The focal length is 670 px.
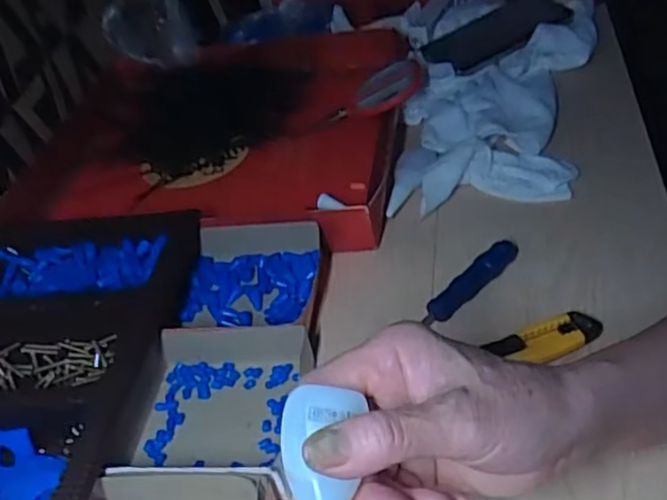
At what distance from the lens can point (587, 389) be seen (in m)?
0.29

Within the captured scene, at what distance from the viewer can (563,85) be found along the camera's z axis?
0.73 m

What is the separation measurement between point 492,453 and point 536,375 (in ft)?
0.14

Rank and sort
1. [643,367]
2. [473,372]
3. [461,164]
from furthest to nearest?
1. [461,164]
2. [643,367]
3. [473,372]

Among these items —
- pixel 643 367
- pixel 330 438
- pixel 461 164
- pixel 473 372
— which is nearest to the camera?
pixel 330 438

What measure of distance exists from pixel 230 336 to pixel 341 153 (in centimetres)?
24.7

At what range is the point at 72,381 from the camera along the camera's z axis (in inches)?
19.49

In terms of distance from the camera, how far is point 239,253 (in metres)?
0.57

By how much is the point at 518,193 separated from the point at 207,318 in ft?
0.92

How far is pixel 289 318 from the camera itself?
0.51 m

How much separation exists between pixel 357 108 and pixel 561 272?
26.8 cm

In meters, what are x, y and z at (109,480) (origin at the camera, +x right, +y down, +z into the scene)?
(-0.127, 0.132, 0.385)

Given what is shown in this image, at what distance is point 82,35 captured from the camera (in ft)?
2.54

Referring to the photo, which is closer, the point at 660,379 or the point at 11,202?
the point at 660,379

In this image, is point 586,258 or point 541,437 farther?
point 586,258

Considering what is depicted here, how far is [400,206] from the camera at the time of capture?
1.934ft

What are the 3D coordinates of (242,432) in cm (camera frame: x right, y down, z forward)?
(-5.9, 12.0, 43.7)

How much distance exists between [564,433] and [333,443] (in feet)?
0.34

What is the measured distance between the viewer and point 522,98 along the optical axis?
2.182 ft

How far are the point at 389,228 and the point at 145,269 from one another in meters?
0.20

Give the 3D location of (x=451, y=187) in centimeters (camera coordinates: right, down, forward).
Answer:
(10.4, -5.3, 58.7)

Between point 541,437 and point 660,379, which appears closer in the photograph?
point 541,437

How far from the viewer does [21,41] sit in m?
0.69
